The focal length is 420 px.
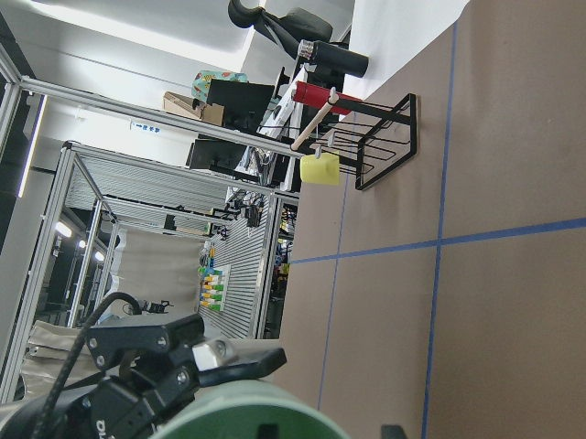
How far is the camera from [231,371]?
0.647 feet

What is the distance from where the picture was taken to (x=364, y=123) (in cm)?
104.5

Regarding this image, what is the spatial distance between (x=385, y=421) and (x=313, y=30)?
252.5 cm

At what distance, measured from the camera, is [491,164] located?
59.0cm

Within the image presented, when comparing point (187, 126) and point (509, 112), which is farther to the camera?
point (187, 126)

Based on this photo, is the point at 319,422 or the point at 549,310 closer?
the point at 319,422

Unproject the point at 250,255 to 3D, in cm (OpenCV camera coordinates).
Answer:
(-22.3, 19.6, 220.3)

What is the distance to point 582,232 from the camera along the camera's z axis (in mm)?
439

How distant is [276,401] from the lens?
0.478ft

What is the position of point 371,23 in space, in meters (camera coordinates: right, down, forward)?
(0.263, -0.656, 1.420)

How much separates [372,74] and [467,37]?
64.3 centimetres

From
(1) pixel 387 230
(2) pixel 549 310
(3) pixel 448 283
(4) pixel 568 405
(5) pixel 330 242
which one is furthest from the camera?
(5) pixel 330 242

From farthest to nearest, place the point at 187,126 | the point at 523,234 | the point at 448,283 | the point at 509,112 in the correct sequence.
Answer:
the point at 187,126, the point at 448,283, the point at 509,112, the point at 523,234

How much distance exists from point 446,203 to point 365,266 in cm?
27.1

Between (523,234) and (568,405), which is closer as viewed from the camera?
(568,405)

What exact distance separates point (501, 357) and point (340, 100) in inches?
19.13

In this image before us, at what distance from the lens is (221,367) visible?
0.20 meters

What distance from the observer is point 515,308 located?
19.78 inches

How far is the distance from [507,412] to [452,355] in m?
0.11

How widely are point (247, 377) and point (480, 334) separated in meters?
0.45

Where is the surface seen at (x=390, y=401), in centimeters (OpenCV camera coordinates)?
(16.5, 31.3, 71.7)

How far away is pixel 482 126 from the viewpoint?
2.039 ft

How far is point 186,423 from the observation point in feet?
0.56
